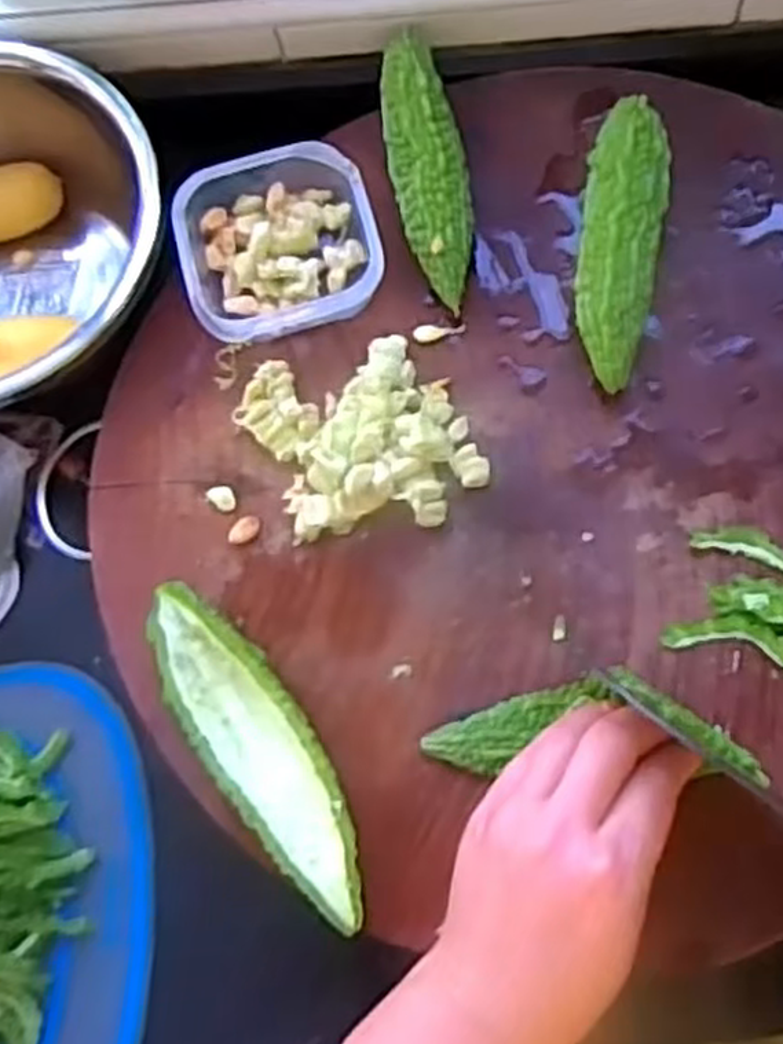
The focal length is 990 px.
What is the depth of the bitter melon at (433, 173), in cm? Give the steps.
Opposite edges: (391, 36), (460, 315)
Physical span ≈ 14.2 cm
Span in the image = √((460 − 391)² + (315 − 36)²) = 287 px
Depth = focal length × physical span / span in the image = 990 × 14.2 / 287 = 49.0 cm
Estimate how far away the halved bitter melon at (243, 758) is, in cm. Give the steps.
Opposite edges: (151, 603), (364, 905)
Physical span ≈ 15.6 cm
Span in the image = √((364 − 151)² + (905 − 603)²) = 370 px
Depth = focal length × physical span / span in the image = 990 × 15.6 / 370 = 41.7 cm
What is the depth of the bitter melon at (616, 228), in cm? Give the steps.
Opposite edges: (645, 95), (595, 383)
Physical span ≈ 14.0 cm
Span in the image = √((645 − 595)² + (383 − 95)²) = 292 px
Depth = focal length × physical span / span in the image = 990 × 14.0 / 292 = 47.5 cm
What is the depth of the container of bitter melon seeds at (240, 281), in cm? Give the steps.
Opposite edges: (180, 273), (377, 220)
Physical span ≈ 9.9 cm
Span in the image = √((377 − 180)² + (273 − 220)²) = 204 px
Depth = focal length × physical span / span in the image = 990 × 9.9 / 204 = 48.0 cm
